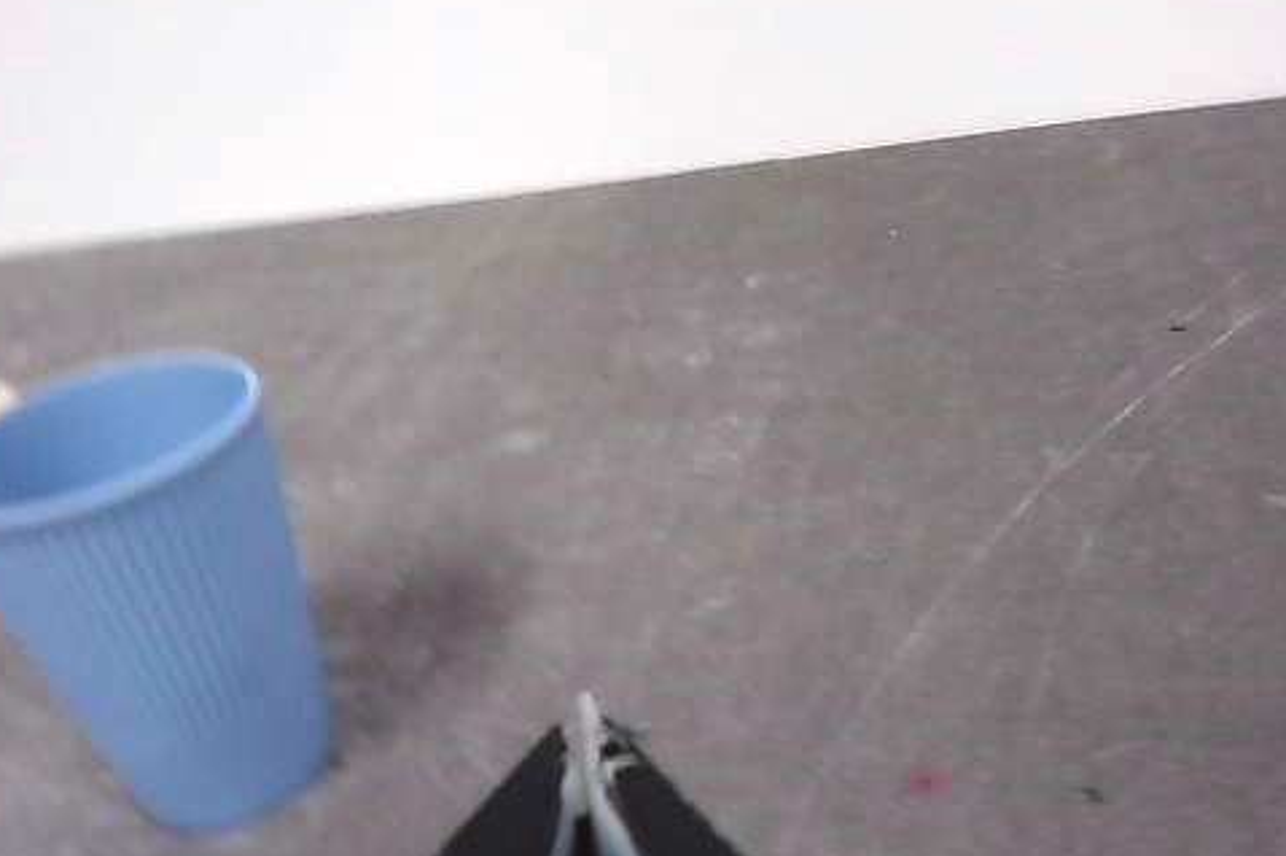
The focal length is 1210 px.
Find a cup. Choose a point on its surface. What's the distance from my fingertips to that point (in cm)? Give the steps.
Where the fingertips would meet: at (585, 755), depth ≈ 13.4 cm
Cup: at (114, 512), depth ≈ 26.7 cm
Forward = object depth - fingertip depth = 26.7 - 13.4 = 13.3 cm
Right of the fingertips ≈ -10.3 cm
Down from the fingertips ≈ -2.8 cm
Total distance = √(forward² + right² + down²) = √(13.3² + (-10.3)² + (-2.8)²) = 17.1 cm
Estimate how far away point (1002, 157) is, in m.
0.663
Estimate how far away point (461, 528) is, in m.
0.439
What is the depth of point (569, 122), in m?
0.751
